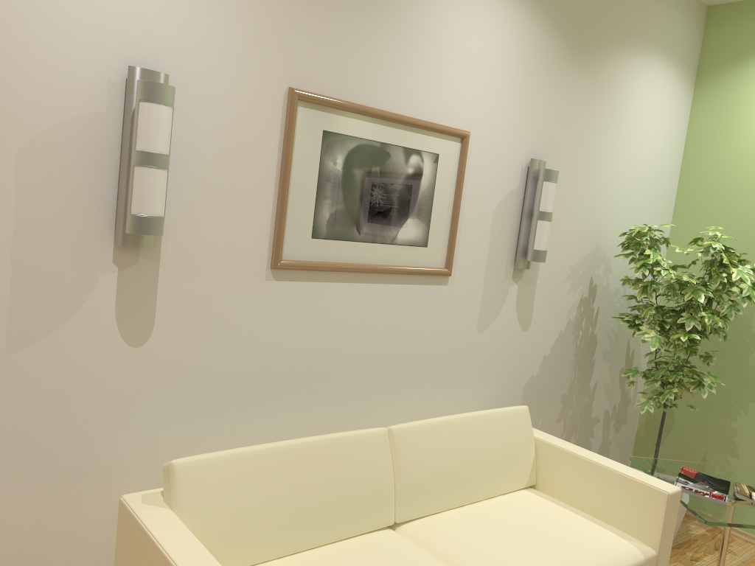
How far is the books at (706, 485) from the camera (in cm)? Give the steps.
Opposite edges: (677, 476), (728, 493)
True size ≈ 26.0 cm
Apparent size = √((728 - 677)² + (493 - 476)²) = 54 px
Focal length ≈ 650 px
Distance = focal length · true size / apparent size = 650 · 26.0 / 54 = 313.0 cm
